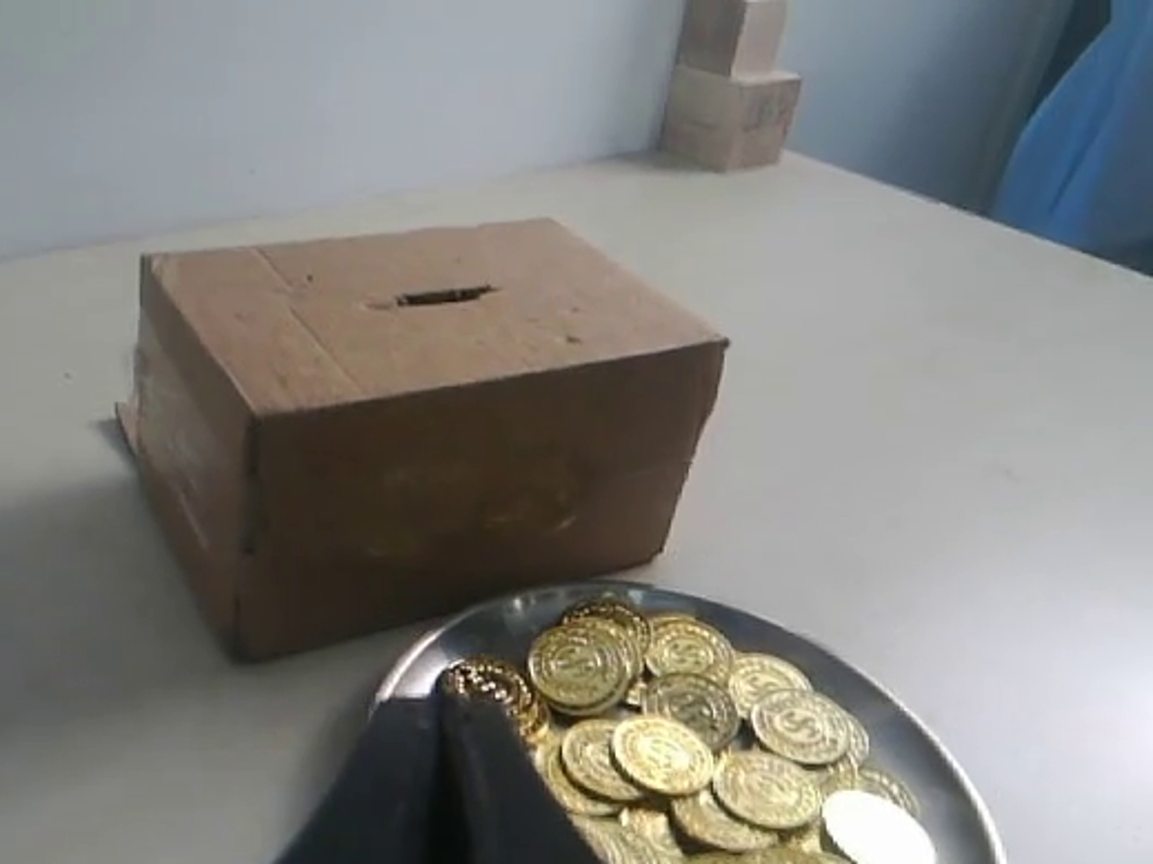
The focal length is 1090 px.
For the gold coin at (660, 756), the width is 35 mm.
